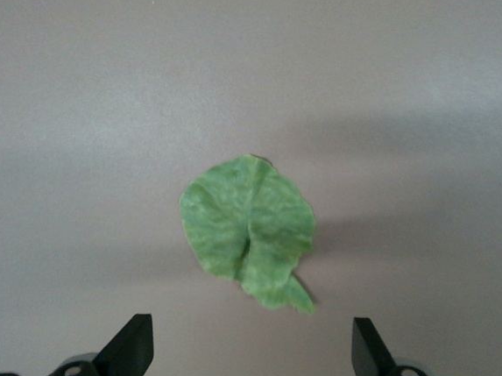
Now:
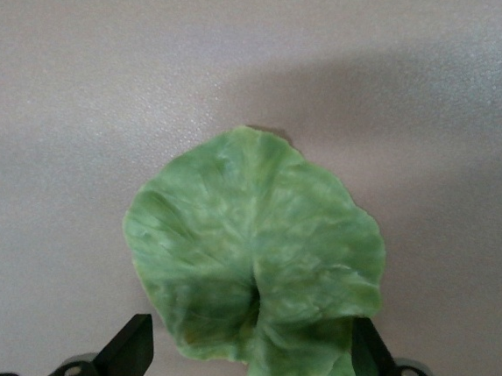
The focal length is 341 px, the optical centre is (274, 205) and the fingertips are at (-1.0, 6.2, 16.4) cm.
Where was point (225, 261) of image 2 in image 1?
[233, 221]
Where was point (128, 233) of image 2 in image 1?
[182, 205]
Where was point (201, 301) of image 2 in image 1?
[218, 243]
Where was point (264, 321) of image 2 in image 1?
[251, 253]
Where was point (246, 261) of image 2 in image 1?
[244, 222]
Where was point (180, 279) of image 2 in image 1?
[208, 230]
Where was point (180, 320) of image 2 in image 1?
[205, 254]
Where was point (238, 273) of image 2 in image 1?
[240, 228]
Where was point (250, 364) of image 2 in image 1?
[241, 276]
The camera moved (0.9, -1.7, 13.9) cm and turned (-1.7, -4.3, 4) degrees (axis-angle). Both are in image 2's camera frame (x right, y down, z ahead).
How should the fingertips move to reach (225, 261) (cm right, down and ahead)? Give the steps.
Match in image 1: (233, 221)
Lens distortion: small
Without the rotation = (233, 221) rotated by (1.7, 4.3, -4) degrees = (260, 213)
Shift in y = 213 - 261 = -48 px
Pixels from centre = 213 - 205 = 8 px
Depth = (focal length · move down - pixels from centre · move ahead) / shift = (341 · (-1.7) - 8 · 13.9) / (-48) = (-579.7 - 111.2) / (-48) = -690.9 / (-48) = 14.4 cm
Right of the camera = (x - centre x) · depth / focal length = (225 - 274) · 14.4 / 341 = -2.1 cm
Down from the camera = (y - centre y) · depth / focal length = (261 - 205) · 14.4 / 341 = 2.4 cm
From the fingertips = (right, down, depth) - fingertips = (-2.1, 2.4, 14.4) - (-1.0, 6.2, 16.4) = (-1.1, -3.8, -2.0) cm
Between the fingers? no
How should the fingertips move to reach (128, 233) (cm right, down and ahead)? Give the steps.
Match in image 1: (182, 205)
Lens distortion: small
Without the rotation = (182, 205) rotated by (1.7, 4.3, -4) degrees = (209, 200)
Shift in x = 209 - 128 = 81 px
Pixels from centre = 209 - 274 = -65 px
Depth = (focal length · move right - pixels from centre · move ahead) / shift = (341 · 0.9 - (-65) · 13.9) / 81 = (306.9 - (-903.5)) / 81 = 1210.4 / 81 = 14.9 cm
Right of the camera = (x - centre x) · depth / focal length = (128 - 274) · 14.9 / 341 = -6.4 cm
Down from the camera = (y - centre y) · depth / focal length = (233 - 205) · 14.9 / 341 = 1.2 cm
From the fingertips = (right, down, depth) - fingertips = (-6.4, 1.2, 14.9) - (-1.0, 6.2, 16.4) = (-5.4, -5.0, -1.5) cm
Between the fingers? no
